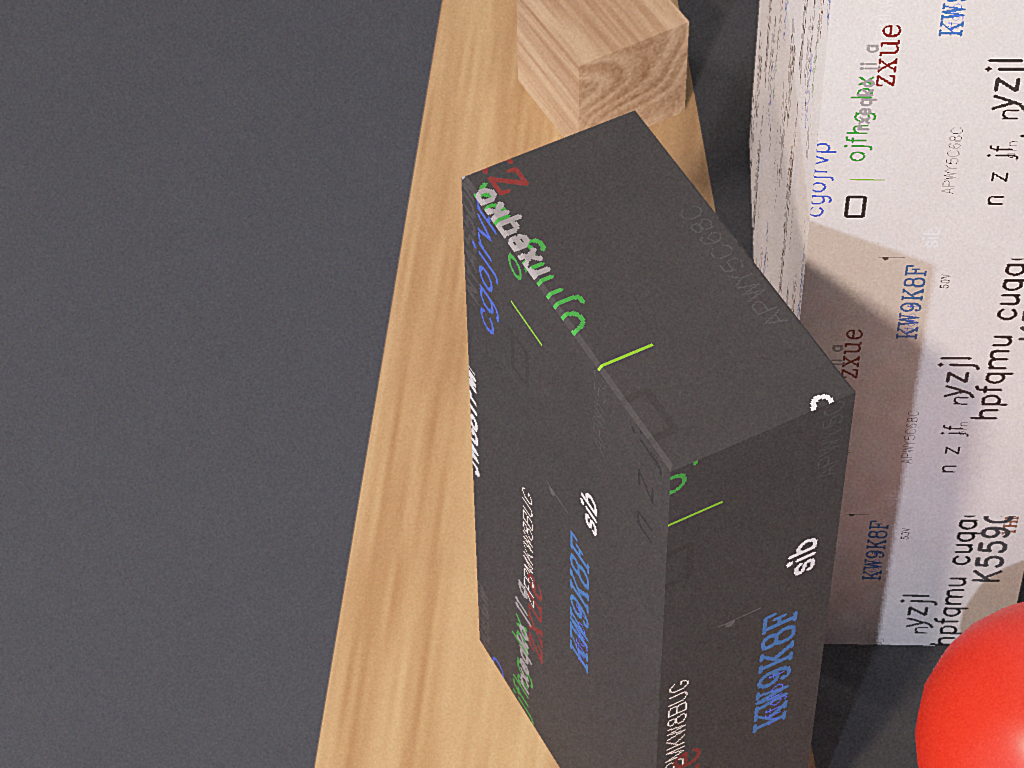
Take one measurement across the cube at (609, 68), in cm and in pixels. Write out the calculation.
Real size ≈ 4.7 cm
Edge pixels: (518, 68), (686, 68)
Apparent size = 686 - 518 = 168 px
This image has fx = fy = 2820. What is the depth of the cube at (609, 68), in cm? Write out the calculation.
Distance = focal length * real size / apparent size = 2820 * 4.7 / 168 = 78.9 cm
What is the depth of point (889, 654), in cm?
65.6
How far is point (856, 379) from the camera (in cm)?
58.3
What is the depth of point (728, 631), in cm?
54.3
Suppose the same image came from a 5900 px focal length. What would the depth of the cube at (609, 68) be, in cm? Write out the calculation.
Distance = focal length * real size / apparent size = 5900 * 4.7 / 168 = 165.1 cm
